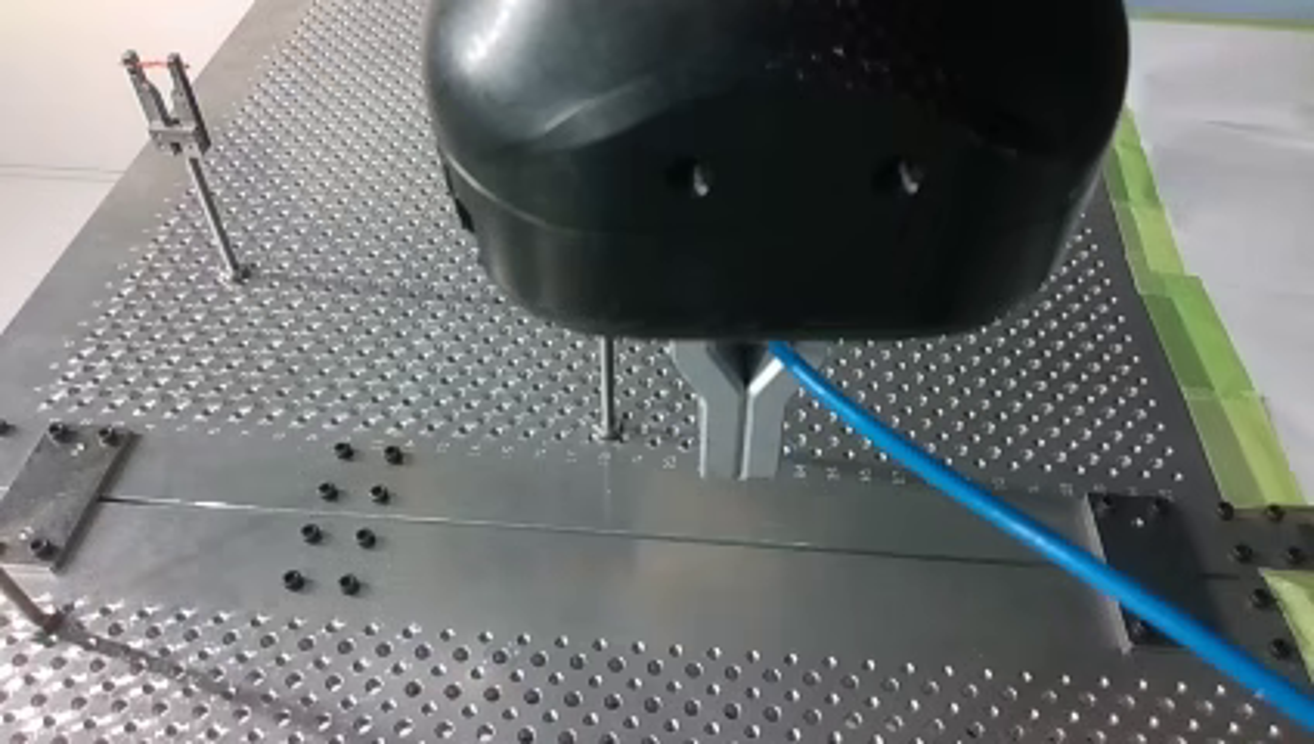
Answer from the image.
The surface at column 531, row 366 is 0.0 cm above the table.
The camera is 45.2 cm above the table.
